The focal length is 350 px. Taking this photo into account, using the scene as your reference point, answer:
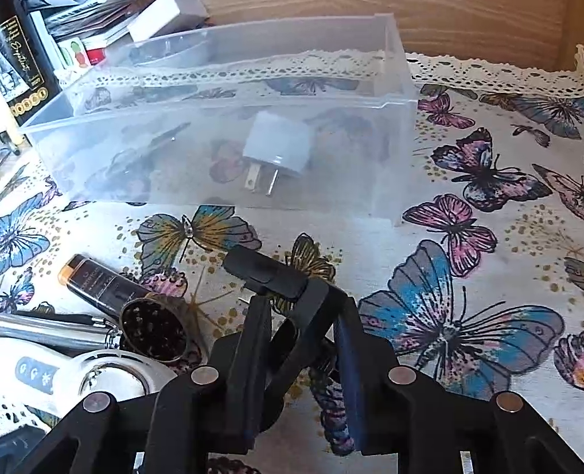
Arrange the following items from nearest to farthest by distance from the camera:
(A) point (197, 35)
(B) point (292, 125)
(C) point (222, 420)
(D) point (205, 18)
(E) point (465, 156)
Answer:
(C) point (222, 420)
(B) point (292, 125)
(E) point (465, 156)
(A) point (197, 35)
(D) point (205, 18)

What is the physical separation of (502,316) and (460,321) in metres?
0.020

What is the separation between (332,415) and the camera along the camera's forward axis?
0.412 ft

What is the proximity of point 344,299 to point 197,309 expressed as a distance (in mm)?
85

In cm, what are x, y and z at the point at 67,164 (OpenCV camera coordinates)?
(-15.7, -4.9, 20.9)

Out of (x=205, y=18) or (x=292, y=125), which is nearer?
(x=292, y=125)

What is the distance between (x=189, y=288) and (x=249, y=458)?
0.091 meters

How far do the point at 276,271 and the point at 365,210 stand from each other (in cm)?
6.1

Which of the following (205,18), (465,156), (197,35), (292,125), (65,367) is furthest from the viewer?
(205,18)

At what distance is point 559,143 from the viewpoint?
0.216 metres

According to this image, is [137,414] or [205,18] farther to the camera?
[205,18]

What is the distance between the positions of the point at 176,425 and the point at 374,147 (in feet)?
0.458

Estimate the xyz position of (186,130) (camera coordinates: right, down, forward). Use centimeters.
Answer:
(-5.4, -5.4, 17.1)

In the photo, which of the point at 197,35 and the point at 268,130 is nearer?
the point at 268,130

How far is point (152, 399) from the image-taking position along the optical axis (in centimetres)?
7.4

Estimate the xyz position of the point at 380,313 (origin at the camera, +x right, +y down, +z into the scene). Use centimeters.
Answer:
(4.0, 3.5, 15.4)

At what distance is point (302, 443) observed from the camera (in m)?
0.119

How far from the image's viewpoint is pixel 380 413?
7.1 centimetres

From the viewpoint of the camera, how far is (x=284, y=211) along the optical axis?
0.669ft

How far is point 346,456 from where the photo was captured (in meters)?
0.113

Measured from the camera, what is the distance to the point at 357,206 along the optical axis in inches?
7.51

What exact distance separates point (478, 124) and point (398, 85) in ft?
0.432

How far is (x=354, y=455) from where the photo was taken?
0.370ft
